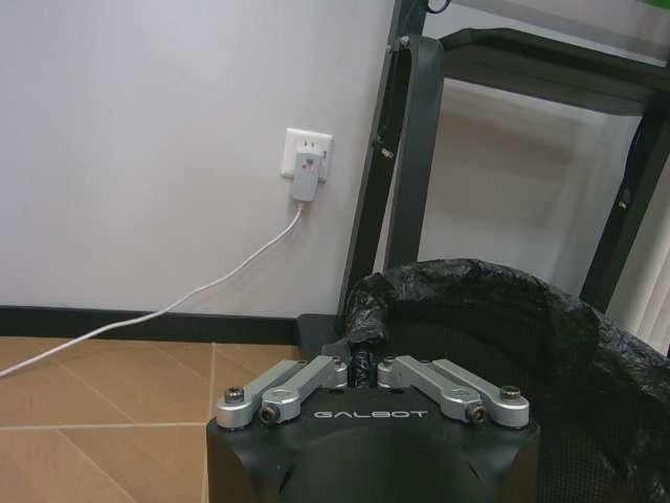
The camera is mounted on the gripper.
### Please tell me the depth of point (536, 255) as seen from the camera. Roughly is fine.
93 cm

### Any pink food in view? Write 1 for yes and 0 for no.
0

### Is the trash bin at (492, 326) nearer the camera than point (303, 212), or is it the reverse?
the trash bin at (492, 326)

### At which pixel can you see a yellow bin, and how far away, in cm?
I can't see the yellow bin here.

